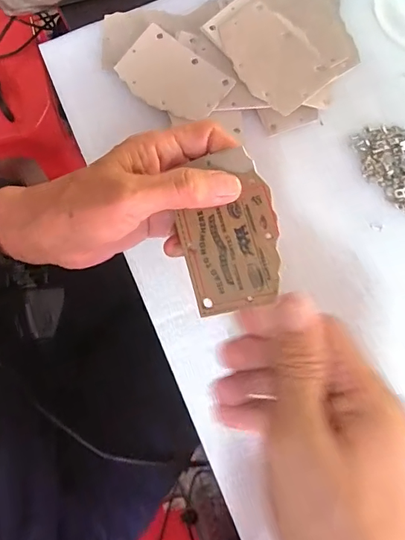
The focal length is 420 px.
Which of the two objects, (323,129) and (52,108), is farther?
(52,108)

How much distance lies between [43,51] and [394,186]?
301 millimetres

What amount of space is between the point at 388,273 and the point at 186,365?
15.4 cm

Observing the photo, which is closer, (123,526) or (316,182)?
(316,182)

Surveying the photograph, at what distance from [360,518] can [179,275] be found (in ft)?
0.514

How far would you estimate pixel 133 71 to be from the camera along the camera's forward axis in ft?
1.005

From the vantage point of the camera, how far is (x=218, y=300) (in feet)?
0.828

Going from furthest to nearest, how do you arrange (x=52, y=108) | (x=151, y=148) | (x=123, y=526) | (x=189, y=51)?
(x=52, y=108) > (x=123, y=526) > (x=189, y=51) > (x=151, y=148)

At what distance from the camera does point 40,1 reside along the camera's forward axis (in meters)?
0.302

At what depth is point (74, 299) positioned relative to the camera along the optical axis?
45.9 centimetres

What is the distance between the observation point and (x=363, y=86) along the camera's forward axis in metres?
0.347

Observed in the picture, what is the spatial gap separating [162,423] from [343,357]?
11.01 inches

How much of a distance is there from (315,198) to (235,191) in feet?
0.394

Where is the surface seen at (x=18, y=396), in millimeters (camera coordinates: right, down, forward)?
(-144, 92, 347)

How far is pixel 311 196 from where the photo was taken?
33.8cm

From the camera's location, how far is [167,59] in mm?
308

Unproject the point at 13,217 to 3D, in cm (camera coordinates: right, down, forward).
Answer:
(-11.0, -3.0, 23.5)

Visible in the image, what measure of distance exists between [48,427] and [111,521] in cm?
9.8

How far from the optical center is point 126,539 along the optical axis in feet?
1.450

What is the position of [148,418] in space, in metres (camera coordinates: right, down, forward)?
(-0.059, 0.131, 0.469)

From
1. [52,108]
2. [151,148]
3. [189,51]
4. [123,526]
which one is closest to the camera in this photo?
[151,148]

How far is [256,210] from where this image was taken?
0.795 feet

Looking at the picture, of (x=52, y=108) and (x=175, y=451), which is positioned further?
(x=52, y=108)
